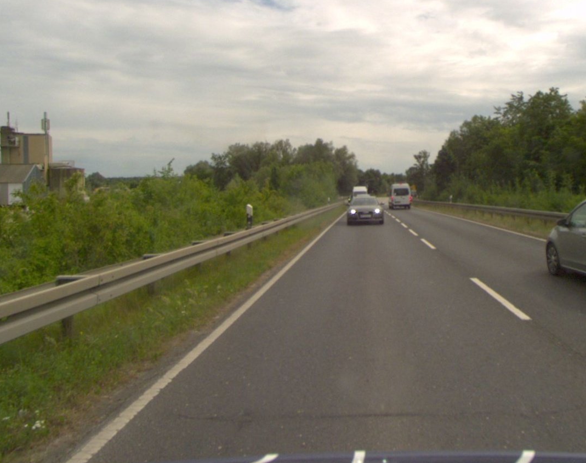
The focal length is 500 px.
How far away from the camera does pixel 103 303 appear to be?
5472mm

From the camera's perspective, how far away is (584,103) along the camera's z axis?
3739 centimetres

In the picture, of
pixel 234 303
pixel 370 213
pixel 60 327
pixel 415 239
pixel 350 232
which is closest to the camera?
pixel 60 327

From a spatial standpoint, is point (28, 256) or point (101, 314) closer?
point (101, 314)

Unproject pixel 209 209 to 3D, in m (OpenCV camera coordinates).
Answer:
(-2.63, -0.76, 17.32)

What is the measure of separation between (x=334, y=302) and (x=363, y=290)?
106cm

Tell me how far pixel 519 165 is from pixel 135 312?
41.7m

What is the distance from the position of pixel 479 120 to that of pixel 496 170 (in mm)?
20336

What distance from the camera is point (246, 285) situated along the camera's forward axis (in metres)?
9.13

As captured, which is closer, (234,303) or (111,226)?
(234,303)

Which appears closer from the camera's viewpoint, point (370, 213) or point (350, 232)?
point (350, 232)

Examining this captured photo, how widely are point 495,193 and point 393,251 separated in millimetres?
25702

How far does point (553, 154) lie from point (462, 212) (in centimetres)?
1296

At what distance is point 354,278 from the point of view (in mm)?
9966

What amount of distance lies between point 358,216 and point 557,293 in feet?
55.7

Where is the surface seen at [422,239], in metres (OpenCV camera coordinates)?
(4.72, 0.26, 17.19)

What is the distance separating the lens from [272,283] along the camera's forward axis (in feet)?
32.5

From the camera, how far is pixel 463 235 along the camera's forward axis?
1766cm

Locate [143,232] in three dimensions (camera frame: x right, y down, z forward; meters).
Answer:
(-2.71, 0.00, 9.97)

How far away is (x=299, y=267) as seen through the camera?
38.0 feet

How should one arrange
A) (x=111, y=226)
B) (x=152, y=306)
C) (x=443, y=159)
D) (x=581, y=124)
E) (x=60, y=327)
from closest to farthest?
1. (x=60, y=327)
2. (x=152, y=306)
3. (x=111, y=226)
4. (x=581, y=124)
5. (x=443, y=159)

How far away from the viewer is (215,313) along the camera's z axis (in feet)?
23.4

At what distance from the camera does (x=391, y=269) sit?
10818mm
